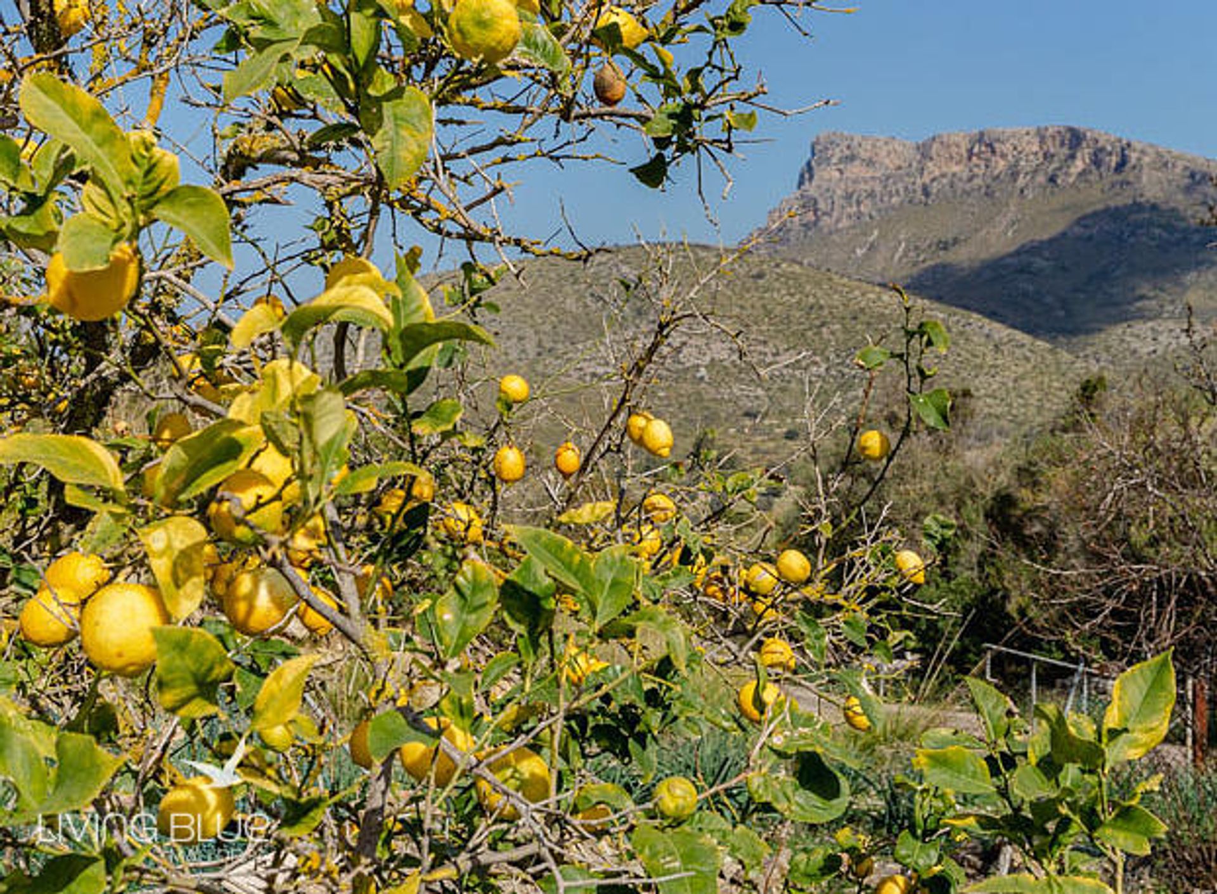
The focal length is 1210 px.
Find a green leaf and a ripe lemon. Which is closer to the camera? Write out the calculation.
Green leaf: pixel (79, 128), depth ≈ 77.7 cm
Ripe lemon: pixel (94, 285), depth ≈ 87.2 cm
Comparison: 77.7 < 87.2
Answer: green leaf
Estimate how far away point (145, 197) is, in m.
0.80
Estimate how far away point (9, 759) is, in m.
0.84
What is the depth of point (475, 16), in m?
1.04
